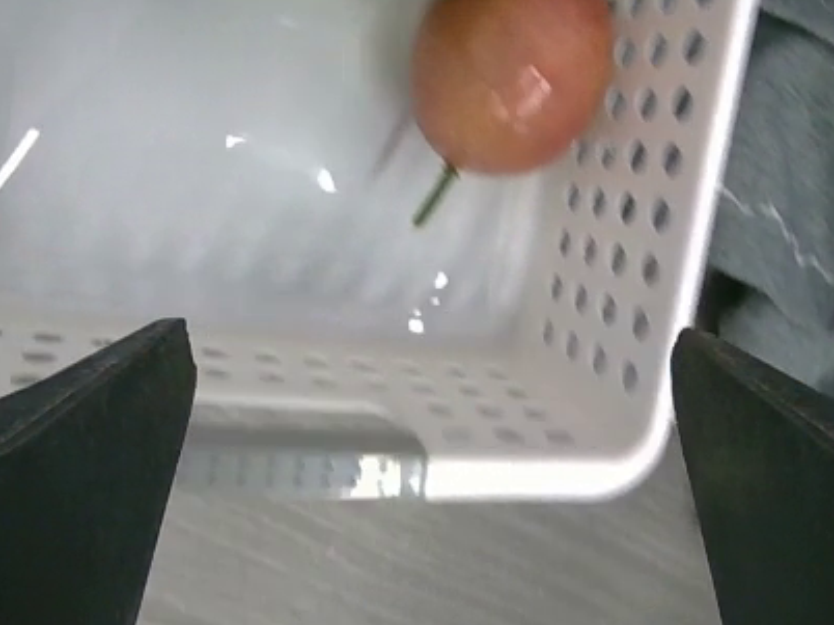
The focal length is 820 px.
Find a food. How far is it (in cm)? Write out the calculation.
Position in the image: (513, 48)
Opposite edges: (413, 89), (606, 86)
Span in pixels = sqrt((606 - 413)^2 + (89 - 86)^2) = 193 px
True span ≈ 5.3 cm
Depth = focal length * true span / span in pixels = 820 * 5.3 / 193 = 22.5 cm
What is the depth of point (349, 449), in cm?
18.7
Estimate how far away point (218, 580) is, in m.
0.267
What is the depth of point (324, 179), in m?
0.255
